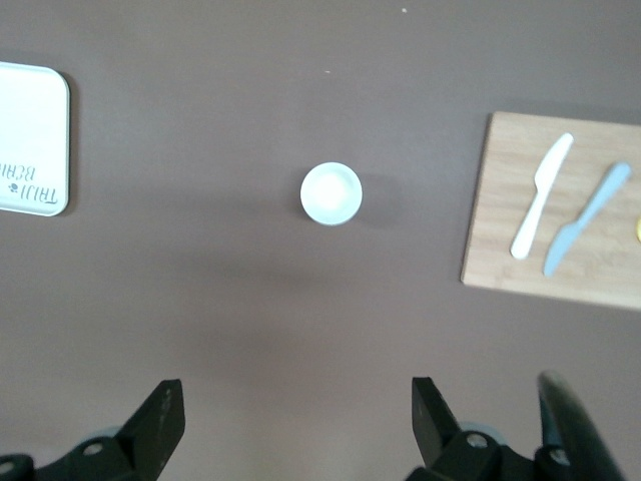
What's the range from the camera to the spot at pixel 621,247?
(1) 0.523 m
(2) 0.171 m
(3) 0.360 m
(4) 0.248 m
=> 1
What's the as-the-crow-flies distance from the spot at pixel 73,251 to the spot at pixel 25,278?
(1) 0.284 m
(2) 0.063 m
(3) 0.104 m
(4) 0.172 m
=> 3
Find the distance between the spot at pixel 276,251 and the camera.
(1) 0.351 m
(2) 0.584 m
=> 2
From the spot at pixel 276,251, how far is the spot at pixel 621,247?
(1) 1.745 m
(2) 0.915 m
(3) 3.330 m
(4) 0.480 m
=> 4
Length of the straight line joining the spot at pixel 283,55 and the spot at pixel 275,445?
(1) 0.152 m
(2) 0.303 m
(3) 0.605 m
=> 3
The spot at pixel 25,278: how much farther than the spot at pixel 283,55?
(1) 0.272 m
(2) 0.449 m
(3) 0.099 m
(4) 0.164 m
=> 3
Tell me the distance from the camera to the spot at pixel 510,403.
(1) 0.584 m
(2) 0.379 m
(3) 0.899 m
(4) 1.384 m
=> 1
